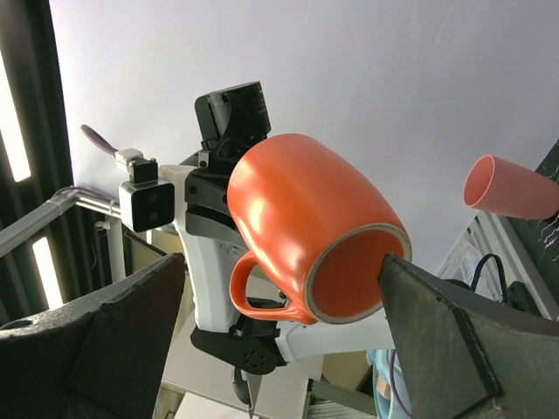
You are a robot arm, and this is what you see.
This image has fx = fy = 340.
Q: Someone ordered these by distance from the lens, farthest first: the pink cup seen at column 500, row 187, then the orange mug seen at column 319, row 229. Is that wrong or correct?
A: Correct.
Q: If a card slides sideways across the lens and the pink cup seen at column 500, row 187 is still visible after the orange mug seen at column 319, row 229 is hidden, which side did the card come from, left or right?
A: Left.
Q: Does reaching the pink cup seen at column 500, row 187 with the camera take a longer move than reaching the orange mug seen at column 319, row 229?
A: Yes.
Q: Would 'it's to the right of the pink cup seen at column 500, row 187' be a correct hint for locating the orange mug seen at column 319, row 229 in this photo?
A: No.
